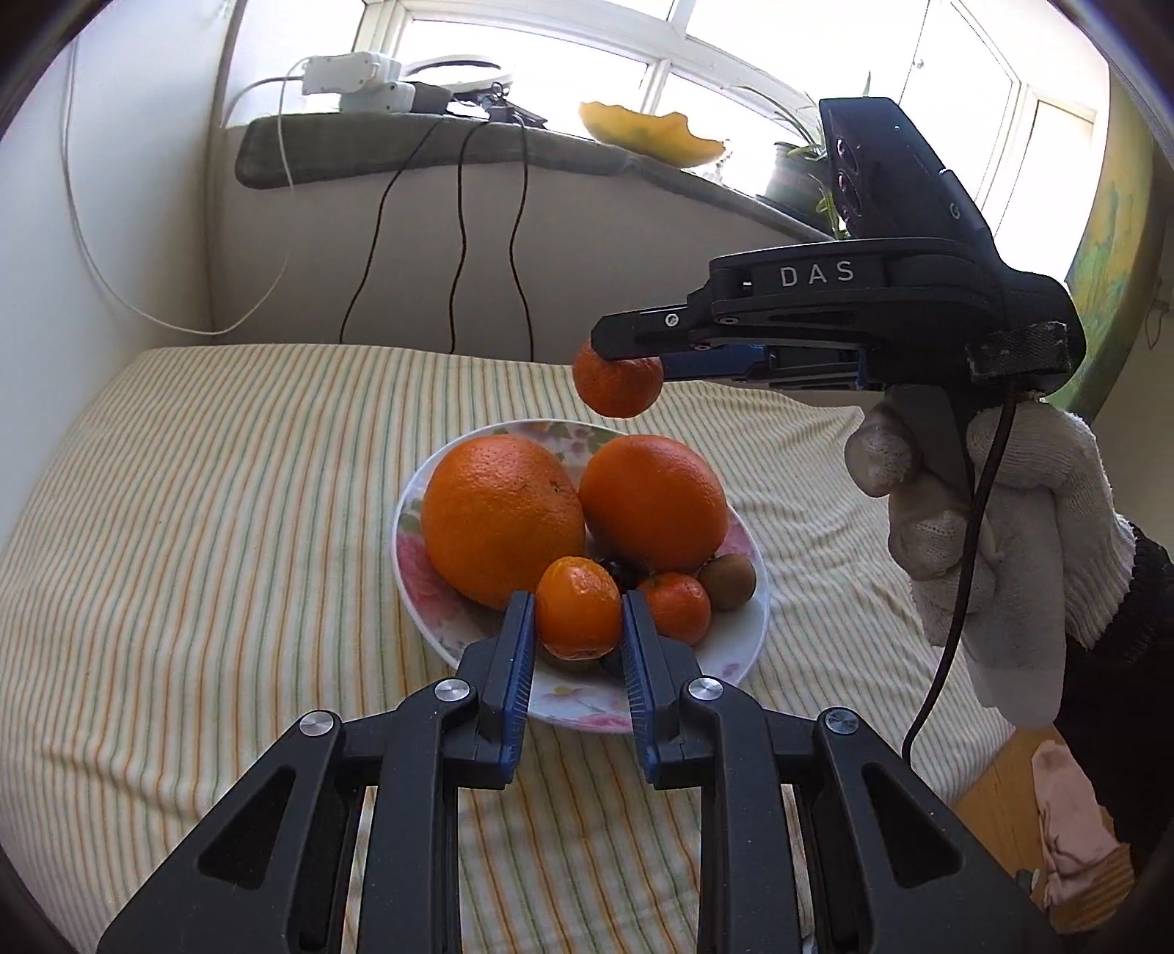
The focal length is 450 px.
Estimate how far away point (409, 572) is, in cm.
16.7
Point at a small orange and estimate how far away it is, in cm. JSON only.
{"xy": [577, 601], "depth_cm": 10.9}
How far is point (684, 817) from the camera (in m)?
0.144
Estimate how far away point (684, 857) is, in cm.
13.1
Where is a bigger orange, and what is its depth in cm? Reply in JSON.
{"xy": [499, 514], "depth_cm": 15.5}
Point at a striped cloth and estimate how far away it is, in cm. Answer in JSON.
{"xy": [197, 588], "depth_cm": 15.2}
